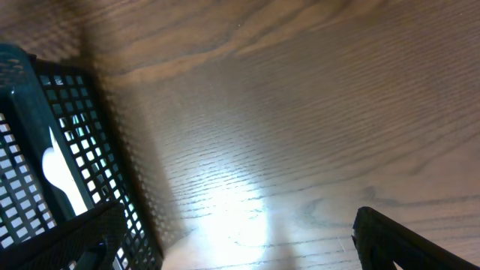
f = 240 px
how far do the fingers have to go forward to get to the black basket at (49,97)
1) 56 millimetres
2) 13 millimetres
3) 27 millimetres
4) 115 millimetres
4) 115 millimetres
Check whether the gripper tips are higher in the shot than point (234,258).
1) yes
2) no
1) yes
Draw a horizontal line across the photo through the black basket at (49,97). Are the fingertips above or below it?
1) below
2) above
1) below
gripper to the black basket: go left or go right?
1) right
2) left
2) left
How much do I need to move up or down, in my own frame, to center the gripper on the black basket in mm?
17 millimetres up
